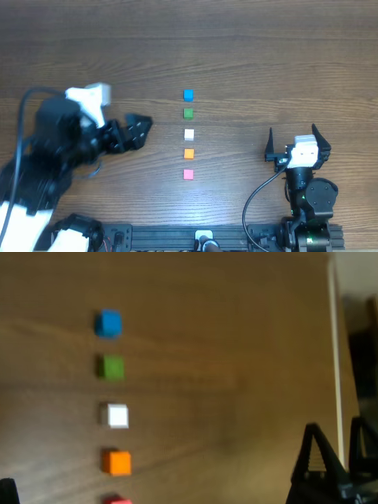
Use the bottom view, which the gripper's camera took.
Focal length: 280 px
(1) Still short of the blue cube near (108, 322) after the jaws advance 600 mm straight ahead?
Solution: no
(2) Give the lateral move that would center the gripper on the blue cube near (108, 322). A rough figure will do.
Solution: Measured left/right from the fingertips, the blue cube near (108, 322) sits 3 in to the left.
